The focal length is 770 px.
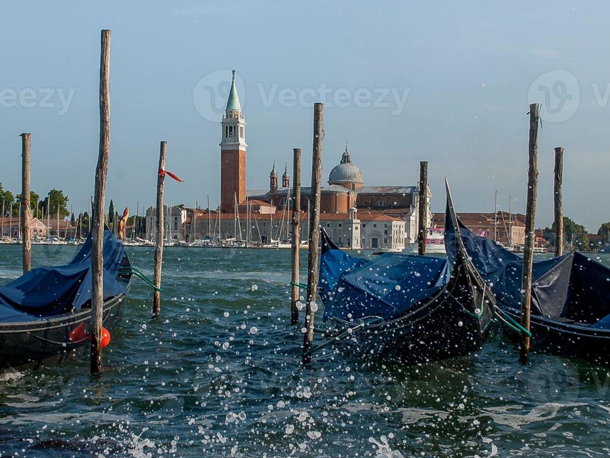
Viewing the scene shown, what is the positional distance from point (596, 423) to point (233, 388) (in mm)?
3650

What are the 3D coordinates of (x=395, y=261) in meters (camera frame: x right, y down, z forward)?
(1.36, 0.49, 11.66)

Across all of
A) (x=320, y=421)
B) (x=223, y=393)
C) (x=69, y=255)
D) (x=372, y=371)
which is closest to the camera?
(x=320, y=421)

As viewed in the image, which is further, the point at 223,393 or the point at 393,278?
the point at 393,278

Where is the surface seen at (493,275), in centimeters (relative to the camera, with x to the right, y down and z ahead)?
(305, 76, 1266)

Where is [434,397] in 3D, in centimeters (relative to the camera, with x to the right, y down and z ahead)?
(136, 178, 819)

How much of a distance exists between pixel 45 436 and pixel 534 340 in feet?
22.4

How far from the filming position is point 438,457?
227 inches

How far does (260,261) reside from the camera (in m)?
49.6

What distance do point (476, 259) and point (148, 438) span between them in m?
8.07

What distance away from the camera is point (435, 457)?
575 centimetres

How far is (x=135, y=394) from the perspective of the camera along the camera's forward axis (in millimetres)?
7915

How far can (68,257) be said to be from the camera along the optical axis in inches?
2068

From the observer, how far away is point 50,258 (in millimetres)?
49272

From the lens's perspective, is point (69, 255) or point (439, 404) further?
point (69, 255)

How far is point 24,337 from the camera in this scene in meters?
8.30

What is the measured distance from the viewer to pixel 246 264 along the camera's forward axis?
45.1 metres

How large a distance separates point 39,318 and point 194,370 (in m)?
2.00

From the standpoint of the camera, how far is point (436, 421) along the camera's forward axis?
7.04m

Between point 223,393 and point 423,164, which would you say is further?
point 423,164

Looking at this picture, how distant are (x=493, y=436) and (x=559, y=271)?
580 centimetres

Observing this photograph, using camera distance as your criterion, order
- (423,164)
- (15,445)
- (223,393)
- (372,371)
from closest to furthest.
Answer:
(15,445) → (223,393) → (372,371) → (423,164)

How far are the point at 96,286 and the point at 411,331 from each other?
3783 mm
